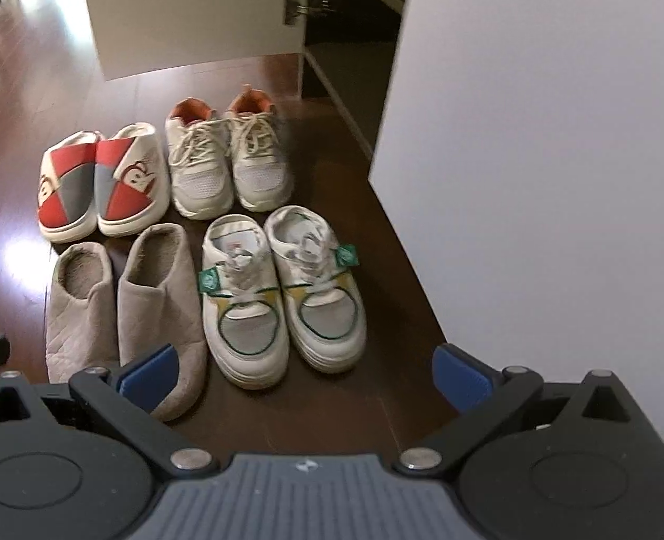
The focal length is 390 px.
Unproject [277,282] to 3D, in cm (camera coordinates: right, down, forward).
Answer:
(-7.2, 1.7, 51.3)

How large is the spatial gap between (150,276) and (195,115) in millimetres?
316

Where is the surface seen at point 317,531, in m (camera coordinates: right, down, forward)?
(-0.002, 0.035, 0.043)

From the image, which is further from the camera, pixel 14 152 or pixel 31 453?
pixel 14 152

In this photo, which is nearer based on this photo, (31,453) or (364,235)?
(31,453)

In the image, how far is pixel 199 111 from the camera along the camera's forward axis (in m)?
0.629

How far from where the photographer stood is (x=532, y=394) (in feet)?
0.253

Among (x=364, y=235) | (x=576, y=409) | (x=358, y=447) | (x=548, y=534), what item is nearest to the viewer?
(x=548, y=534)

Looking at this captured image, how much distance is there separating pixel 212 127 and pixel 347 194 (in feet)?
0.824

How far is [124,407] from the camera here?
0.070 meters

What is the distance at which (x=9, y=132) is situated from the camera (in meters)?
0.661

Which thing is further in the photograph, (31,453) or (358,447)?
(358,447)

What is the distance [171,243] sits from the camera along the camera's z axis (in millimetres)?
521

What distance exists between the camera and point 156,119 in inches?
27.81

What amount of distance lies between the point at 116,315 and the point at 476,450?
19.60 inches

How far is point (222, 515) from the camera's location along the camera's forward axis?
45 mm

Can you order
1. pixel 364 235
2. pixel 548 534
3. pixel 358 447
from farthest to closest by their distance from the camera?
pixel 364 235, pixel 358 447, pixel 548 534

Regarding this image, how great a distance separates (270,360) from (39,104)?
907 mm

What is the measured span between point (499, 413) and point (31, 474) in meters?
0.089

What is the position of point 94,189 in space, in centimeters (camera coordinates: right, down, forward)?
(-37.9, -12.9, 52.9)

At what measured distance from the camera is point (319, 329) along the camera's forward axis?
47.3cm

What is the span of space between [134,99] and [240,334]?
0.648 m

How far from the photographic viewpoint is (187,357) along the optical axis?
441 millimetres
